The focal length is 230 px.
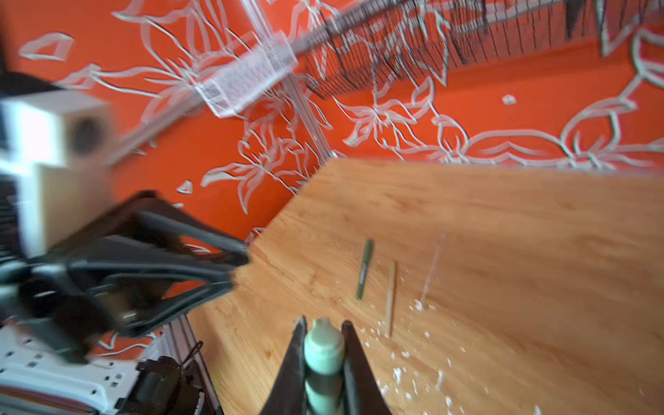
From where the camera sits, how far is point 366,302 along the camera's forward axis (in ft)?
1.50

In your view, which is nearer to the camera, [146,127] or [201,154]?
[146,127]

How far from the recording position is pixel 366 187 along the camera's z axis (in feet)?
2.34

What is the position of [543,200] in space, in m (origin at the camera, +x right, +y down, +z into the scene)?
(0.408, -0.001, 0.432)

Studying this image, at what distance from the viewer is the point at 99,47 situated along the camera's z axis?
20.84 inches

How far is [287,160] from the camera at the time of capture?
89.7cm

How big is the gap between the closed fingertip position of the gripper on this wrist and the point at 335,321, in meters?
0.40

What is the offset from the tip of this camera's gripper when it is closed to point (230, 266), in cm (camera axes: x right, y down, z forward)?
(-6.5, -0.8, 6.9)

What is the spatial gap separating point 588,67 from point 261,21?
78.5 cm

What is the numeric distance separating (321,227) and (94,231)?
0.55 metres

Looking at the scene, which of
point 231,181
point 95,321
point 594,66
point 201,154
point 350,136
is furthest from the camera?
point 350,136

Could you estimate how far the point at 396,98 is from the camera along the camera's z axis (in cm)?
63.1

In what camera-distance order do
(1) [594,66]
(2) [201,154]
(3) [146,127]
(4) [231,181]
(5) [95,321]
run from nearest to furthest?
1. (5) [95,321]
2. (1) [594,66]
3. (3) [146,127]
4. (2) [201,154]
5. (4) [231,181]

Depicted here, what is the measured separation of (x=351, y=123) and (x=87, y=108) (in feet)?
2.42

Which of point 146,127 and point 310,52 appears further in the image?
point 310,52

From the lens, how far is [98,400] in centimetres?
34.8

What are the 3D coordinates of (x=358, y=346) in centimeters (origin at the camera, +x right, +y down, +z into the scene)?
(1.1, 4.4, 7.5)

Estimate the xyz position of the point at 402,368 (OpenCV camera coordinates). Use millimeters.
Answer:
(119, 239, 355)

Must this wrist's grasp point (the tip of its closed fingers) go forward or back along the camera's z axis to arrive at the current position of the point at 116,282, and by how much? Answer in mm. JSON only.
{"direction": "forward", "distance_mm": 43}

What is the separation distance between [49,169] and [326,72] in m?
0.70

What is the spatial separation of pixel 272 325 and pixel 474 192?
52.9cm

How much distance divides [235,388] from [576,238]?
2.124 feet

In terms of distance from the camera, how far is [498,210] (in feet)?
1.51

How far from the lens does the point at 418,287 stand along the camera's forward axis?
1.404 ft

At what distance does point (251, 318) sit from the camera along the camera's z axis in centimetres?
56.2

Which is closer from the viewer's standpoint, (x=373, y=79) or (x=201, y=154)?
(x=373, y=79)

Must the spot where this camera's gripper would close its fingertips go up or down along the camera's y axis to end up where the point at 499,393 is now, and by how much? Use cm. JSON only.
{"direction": "down", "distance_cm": 17.5}
